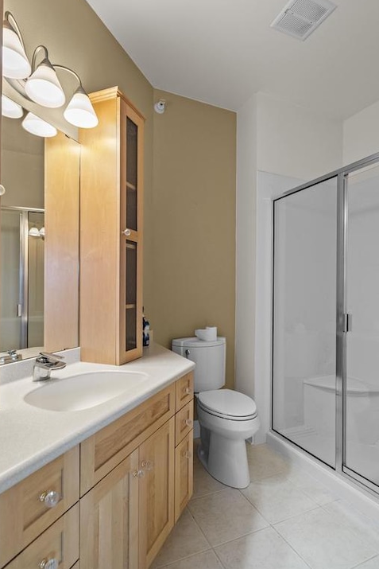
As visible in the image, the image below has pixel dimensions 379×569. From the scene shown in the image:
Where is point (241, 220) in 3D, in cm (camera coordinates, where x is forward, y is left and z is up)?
(271, -42, 52)

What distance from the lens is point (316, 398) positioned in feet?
7.22

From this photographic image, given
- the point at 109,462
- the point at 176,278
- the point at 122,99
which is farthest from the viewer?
the point at 176,278

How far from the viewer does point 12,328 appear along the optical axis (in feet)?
4.45

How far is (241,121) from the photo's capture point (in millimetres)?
2736

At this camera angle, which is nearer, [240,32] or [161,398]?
[161,398]

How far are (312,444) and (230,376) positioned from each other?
784mm

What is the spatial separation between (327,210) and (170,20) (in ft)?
4.66

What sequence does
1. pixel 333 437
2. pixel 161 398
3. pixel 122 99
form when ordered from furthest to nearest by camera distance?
1. pixel 333 437
2. pixel 122 99
3. pixel 161 398

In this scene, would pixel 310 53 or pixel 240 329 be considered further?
pixel 240 329

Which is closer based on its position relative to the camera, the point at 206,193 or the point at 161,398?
the point at 161,398

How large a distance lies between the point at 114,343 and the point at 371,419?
159 centimetres

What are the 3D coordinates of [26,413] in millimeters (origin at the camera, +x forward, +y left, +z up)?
(971, 480, -382)

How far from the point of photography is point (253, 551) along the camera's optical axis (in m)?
1.45

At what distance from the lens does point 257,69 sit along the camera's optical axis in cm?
228

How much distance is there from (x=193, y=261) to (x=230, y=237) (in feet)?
1.34

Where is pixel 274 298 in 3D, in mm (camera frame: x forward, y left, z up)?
(2571, -666, -110)

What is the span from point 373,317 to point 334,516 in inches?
44.3

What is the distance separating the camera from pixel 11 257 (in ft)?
4.41

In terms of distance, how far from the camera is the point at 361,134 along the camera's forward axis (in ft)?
8.99

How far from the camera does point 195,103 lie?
8.64 feet

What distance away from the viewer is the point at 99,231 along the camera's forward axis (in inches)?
65.8

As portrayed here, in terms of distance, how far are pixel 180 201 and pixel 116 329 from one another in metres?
1.30
